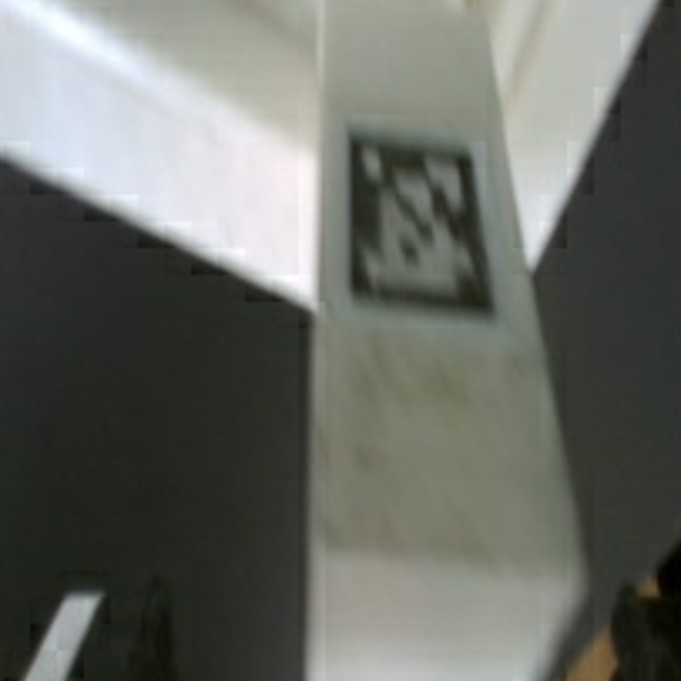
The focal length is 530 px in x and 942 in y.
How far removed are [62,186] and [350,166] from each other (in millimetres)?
108

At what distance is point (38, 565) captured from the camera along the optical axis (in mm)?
227

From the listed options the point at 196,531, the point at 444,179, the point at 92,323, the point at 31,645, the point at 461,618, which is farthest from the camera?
the point at 31,645

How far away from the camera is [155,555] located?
0.741 ft

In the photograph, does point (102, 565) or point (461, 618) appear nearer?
point (461, 618)

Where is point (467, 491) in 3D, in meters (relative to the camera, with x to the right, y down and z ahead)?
(0.016, 0.011, 0.066)

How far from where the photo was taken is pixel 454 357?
74 mm

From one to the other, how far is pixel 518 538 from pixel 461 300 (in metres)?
0.022

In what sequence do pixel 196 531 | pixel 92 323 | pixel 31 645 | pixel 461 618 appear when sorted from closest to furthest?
1. pixel 461 618
2. pixel 92 323
3. pixel 196 531
4. pixel 31 645

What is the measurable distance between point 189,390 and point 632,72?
15.1 cm

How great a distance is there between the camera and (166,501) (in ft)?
0.696

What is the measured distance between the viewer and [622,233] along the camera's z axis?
6.54 inches

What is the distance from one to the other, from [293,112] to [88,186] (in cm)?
4.9

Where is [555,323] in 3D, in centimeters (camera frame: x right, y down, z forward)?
(7.4, -0.3, 18.0)

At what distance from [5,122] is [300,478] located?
12.1 centimetres

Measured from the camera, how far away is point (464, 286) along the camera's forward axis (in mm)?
79

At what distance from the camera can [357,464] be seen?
6.6cm

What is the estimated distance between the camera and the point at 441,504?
0.214 feet

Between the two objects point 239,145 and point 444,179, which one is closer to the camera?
point 444,179

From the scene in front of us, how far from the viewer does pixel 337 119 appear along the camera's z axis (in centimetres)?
9.1

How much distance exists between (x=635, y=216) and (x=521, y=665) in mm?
123

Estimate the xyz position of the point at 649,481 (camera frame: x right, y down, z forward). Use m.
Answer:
(0.127, 0.033, 0.214)

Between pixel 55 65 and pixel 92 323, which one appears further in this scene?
pixel 92 323
